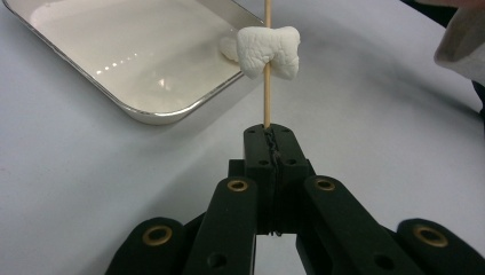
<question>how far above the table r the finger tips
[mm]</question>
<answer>I'd estimate 43 mm.</answer>
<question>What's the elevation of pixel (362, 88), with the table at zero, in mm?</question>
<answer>It's 0 mm up.</answer>
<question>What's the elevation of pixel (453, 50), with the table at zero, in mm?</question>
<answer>Its height is 55 mm.</answer>
